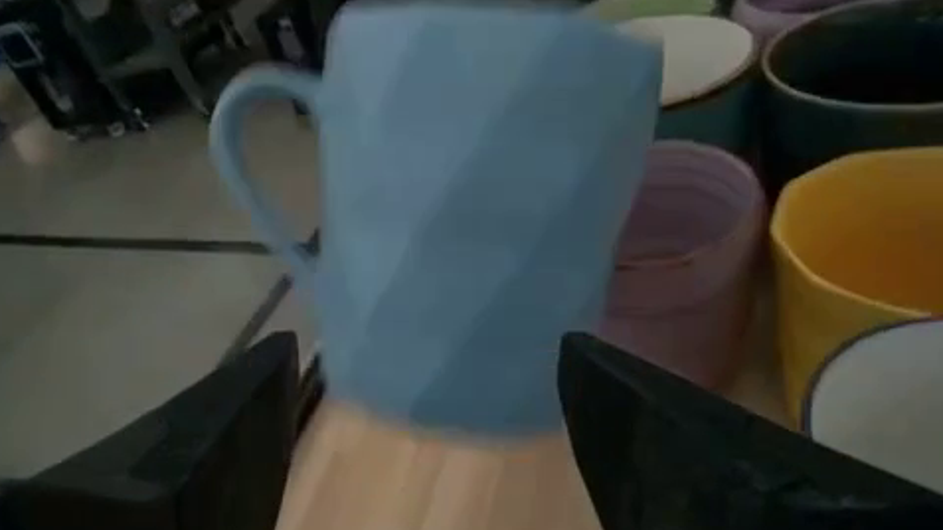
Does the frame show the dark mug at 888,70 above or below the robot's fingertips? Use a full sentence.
The dark mug at 888,70 appears above the robot's fingertips in the frame.
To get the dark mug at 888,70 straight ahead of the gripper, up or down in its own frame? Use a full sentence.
In the end effector's frame, pointing straight at the dark mug at 888,70 requires the gripper to move up.
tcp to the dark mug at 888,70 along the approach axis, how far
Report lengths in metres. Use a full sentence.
Along the tool axis, the dark mug at 888,70 sits beyond the tool tip by 0.20 m.
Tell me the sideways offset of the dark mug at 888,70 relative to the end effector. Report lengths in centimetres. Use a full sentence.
Measured sideways from the fingers, the position of the dark mug at 888,70 is 22 cm right.
